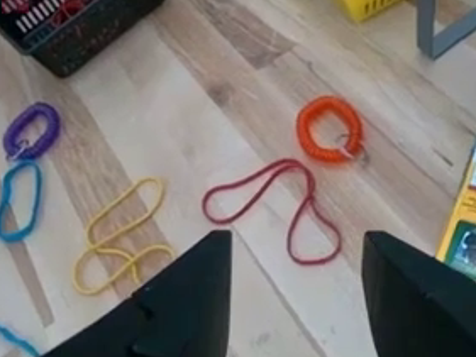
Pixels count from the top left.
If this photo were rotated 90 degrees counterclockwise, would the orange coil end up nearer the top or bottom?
top

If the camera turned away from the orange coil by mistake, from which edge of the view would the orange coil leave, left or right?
right

